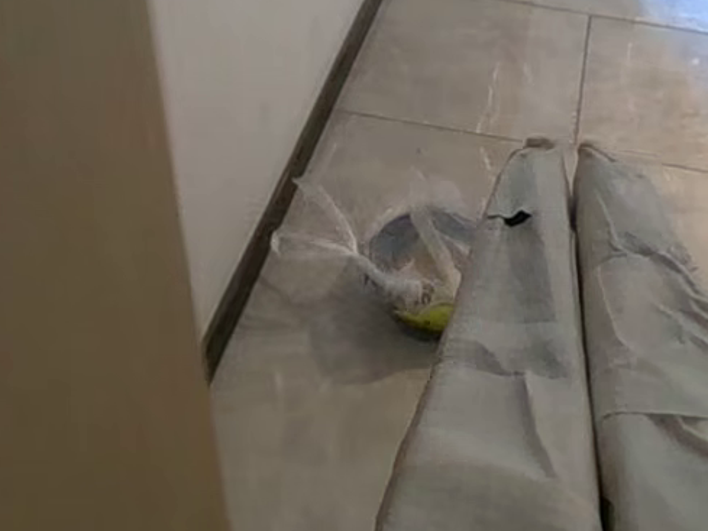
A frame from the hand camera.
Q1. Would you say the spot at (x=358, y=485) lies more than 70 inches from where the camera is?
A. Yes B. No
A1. B.

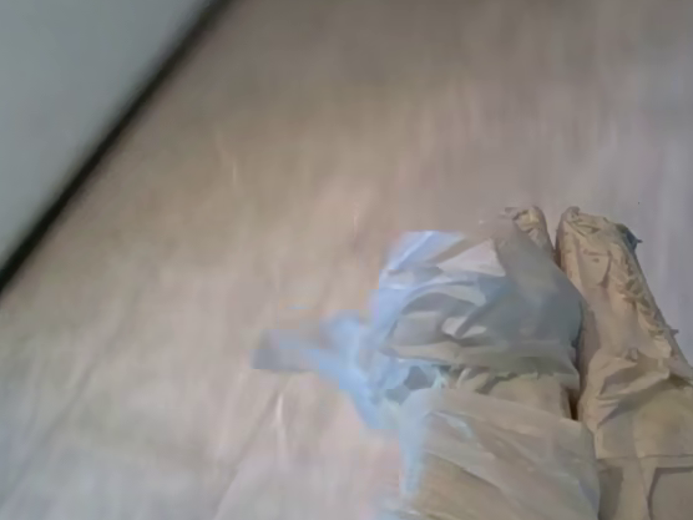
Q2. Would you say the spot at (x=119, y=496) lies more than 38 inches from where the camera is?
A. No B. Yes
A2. B.

